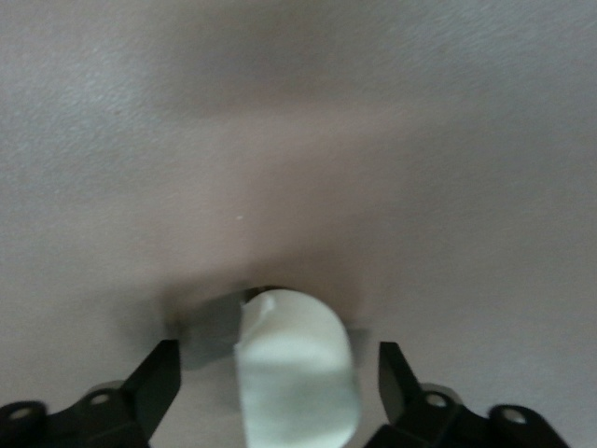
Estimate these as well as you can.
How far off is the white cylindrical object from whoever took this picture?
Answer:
roughly 4.7 inches
